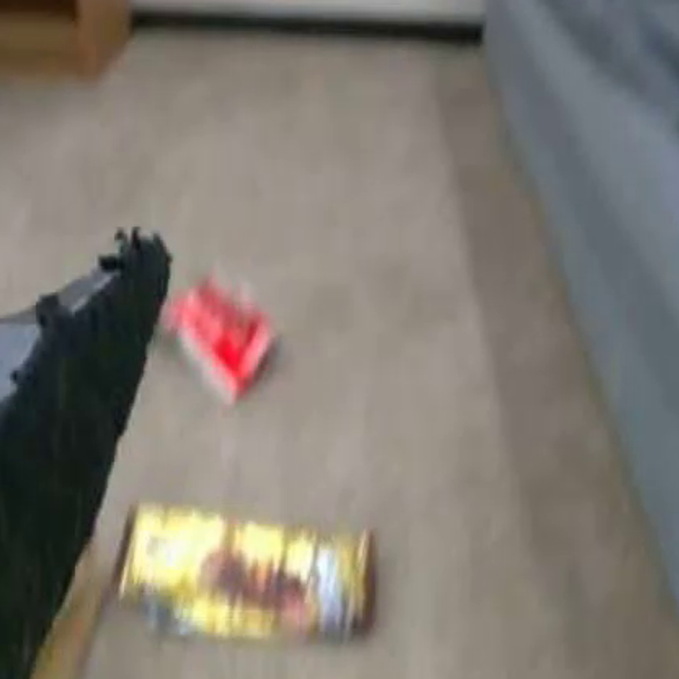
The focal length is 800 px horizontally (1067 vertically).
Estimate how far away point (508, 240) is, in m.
1.17
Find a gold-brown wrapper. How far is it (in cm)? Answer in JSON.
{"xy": [208, 573], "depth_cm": 66.1}
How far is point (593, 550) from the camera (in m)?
0.73
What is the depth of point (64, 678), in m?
0.58
